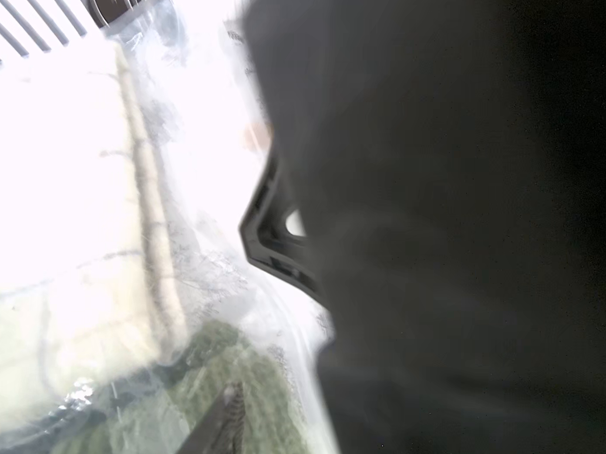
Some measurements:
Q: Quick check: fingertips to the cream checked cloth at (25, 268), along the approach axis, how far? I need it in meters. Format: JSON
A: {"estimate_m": 0.059}
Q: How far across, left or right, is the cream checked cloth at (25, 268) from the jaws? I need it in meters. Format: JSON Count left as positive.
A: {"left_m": 0.136}
